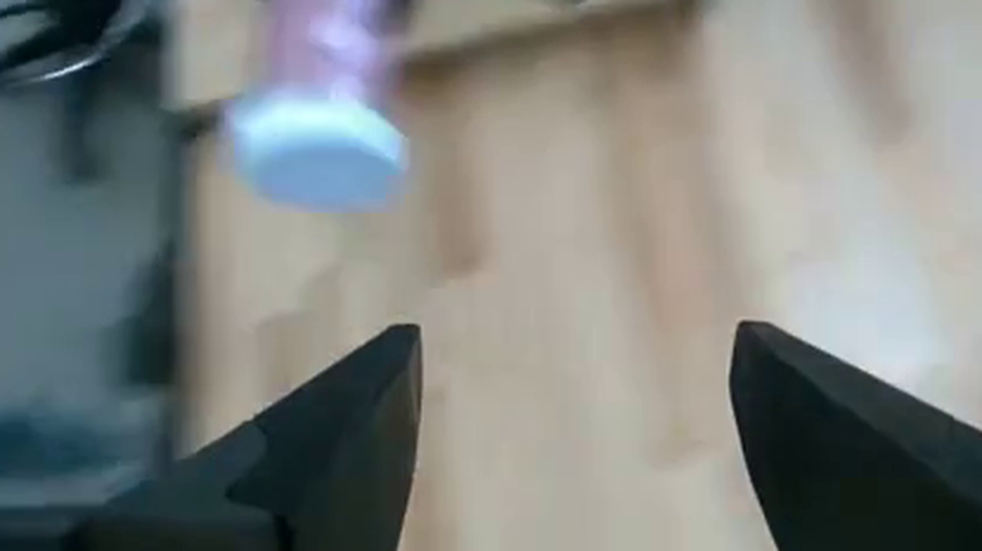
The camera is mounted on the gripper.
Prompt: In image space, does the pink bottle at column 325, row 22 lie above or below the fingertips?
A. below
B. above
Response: B. above

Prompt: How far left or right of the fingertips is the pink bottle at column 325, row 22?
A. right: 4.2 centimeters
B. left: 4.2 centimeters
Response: B. left: 4.2 centimeters

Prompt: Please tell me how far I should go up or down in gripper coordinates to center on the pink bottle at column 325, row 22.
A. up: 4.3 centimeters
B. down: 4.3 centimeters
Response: A. up: 4.3 centimeters

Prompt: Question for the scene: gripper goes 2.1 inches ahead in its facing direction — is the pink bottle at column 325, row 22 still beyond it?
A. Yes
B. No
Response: B. No

